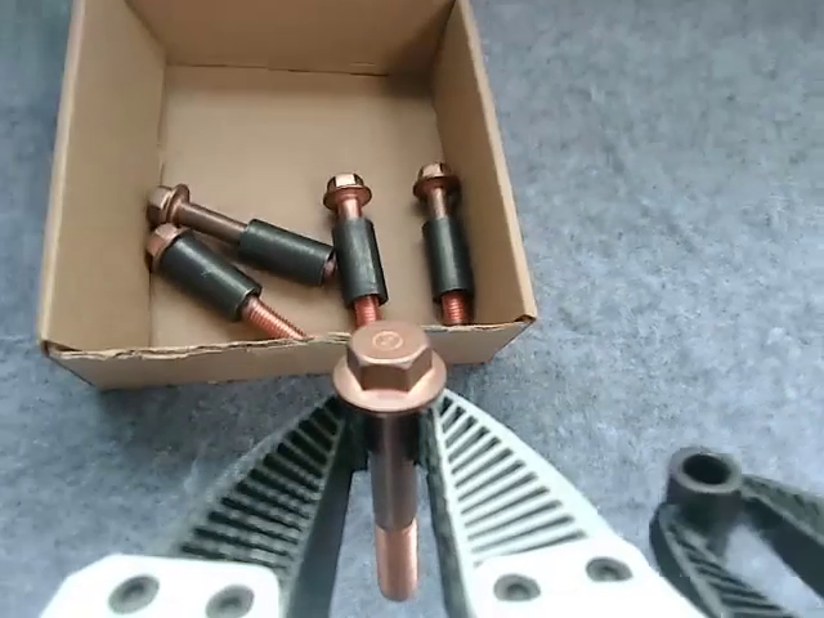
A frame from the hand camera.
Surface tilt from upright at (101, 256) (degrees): 18°
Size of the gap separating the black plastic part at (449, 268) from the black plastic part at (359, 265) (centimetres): 2.0 centimeters
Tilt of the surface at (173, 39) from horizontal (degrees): 87°
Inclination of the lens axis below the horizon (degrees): 65°
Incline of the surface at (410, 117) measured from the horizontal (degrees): 2°
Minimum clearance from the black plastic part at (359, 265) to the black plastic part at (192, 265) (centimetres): 3.0 centimeters
